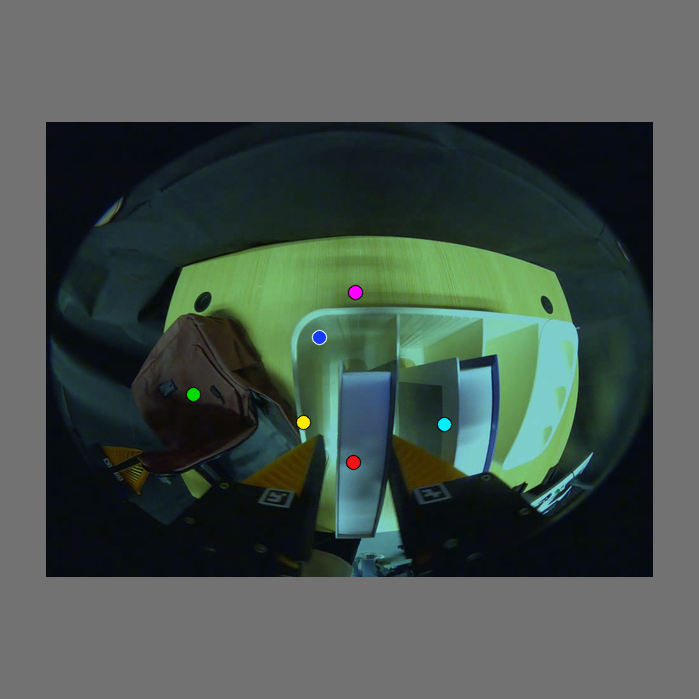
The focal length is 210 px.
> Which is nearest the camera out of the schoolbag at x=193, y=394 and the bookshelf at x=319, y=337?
The bookshelf is closer to the camera.
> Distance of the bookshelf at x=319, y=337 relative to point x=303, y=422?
About 0.099 m.
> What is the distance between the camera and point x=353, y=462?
Point x=353, y=462 sits about 0.113 m away.
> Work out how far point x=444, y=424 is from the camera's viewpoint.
Looks like 0.115 m.
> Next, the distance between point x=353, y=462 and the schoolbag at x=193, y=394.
About 0.285 m apart.
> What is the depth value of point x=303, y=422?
It's roughly 0.172 m from the lens.
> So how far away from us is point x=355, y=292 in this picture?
Its depth is about 0.354 m.
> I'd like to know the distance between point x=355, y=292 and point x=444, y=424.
Around 0.299 m, point to point.
